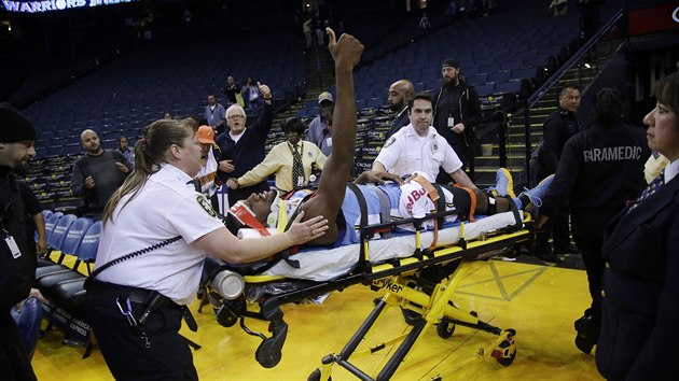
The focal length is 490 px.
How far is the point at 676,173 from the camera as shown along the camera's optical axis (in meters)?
1.51

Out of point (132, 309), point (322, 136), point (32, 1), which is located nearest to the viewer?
point (132, 309)

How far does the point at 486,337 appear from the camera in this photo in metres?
3.70

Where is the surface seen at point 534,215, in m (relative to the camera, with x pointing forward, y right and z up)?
(3.37, 1.34, -0.17)

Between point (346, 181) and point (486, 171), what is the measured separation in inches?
188

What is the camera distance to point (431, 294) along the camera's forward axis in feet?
9.78

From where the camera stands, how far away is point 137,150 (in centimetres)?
205

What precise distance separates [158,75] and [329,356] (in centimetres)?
1775

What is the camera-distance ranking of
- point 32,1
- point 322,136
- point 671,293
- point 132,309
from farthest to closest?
point 32,1 > point 322,136 > point 132,309 > point 671,293

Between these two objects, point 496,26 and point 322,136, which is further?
point 496,26

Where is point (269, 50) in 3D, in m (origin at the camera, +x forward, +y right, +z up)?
(18.77, -2.67, 5.40)

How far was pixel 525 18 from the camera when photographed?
44.9 feet

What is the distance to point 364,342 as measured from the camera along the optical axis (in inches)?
144

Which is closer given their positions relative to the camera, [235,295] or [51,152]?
[235,295]

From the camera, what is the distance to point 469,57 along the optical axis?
37.6ft

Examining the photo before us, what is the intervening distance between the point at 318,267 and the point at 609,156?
2.09 m

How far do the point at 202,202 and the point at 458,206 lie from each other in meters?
1.56

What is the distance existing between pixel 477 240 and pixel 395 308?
5.45ft

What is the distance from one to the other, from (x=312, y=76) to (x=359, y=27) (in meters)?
4.24

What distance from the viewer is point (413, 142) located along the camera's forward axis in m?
3.47

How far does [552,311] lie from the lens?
4.02 m

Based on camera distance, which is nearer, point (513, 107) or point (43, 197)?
point (513, 107)

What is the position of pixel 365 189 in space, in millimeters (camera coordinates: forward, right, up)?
(2699, 146, 3)
